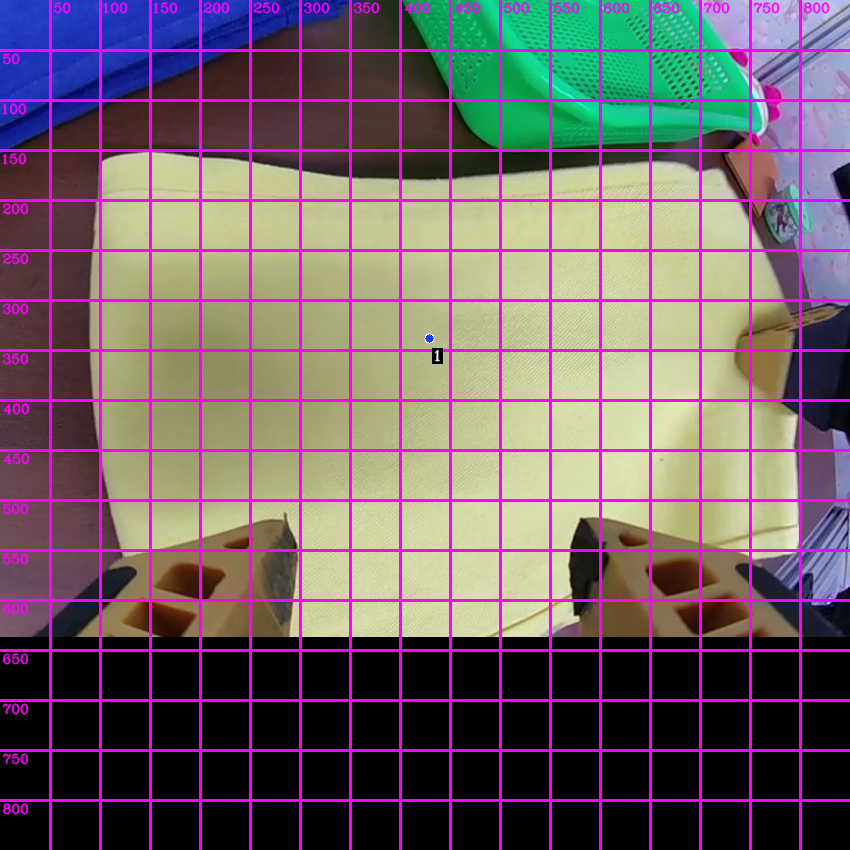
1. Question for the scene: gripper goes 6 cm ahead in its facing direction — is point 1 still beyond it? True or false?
True
